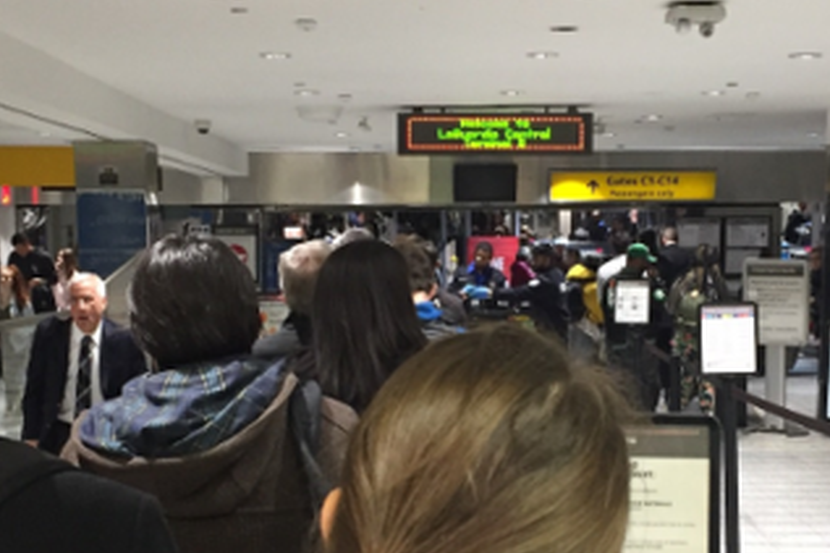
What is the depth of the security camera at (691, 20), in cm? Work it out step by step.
Edges: (664, 17), (725, 17)
Actual size ≈ 33.3 cm
Apparent size = 725 - 664 = 61 px
Focal length ≈ 1310 px
Distance from the camera = focal length · actual size / apparent size = 1310 · 33.3 / 61 = 715.1 cm
